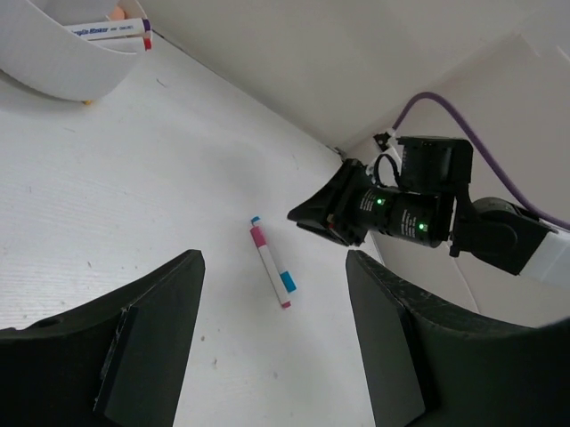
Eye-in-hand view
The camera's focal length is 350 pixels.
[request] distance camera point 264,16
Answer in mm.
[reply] 616 millimeters
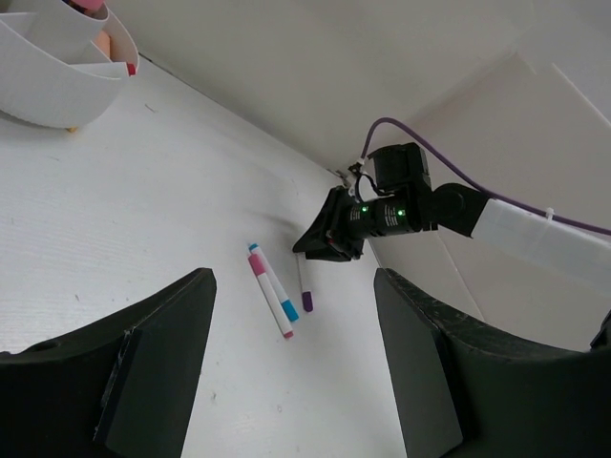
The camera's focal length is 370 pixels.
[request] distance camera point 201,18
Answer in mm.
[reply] 588 millimeters
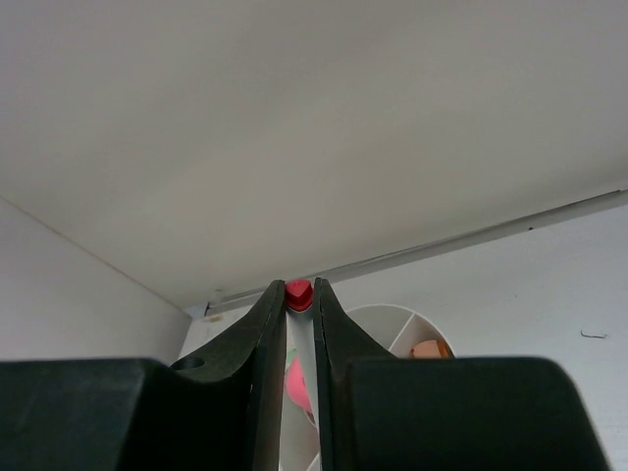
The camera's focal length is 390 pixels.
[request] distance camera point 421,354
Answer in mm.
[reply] 279 millimeters
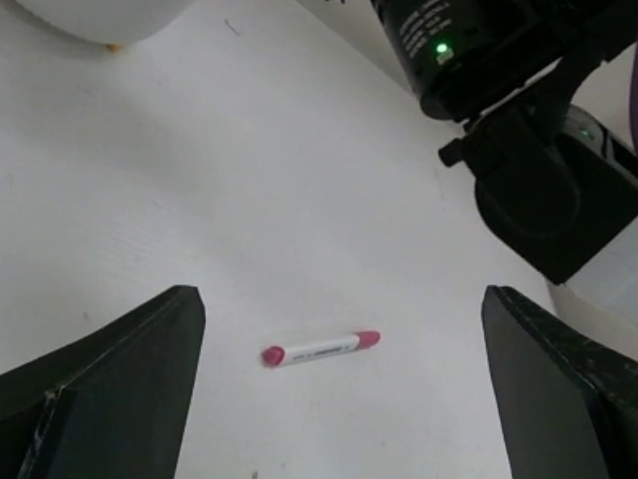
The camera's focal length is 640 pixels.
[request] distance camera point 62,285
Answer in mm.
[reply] 329 millimeters
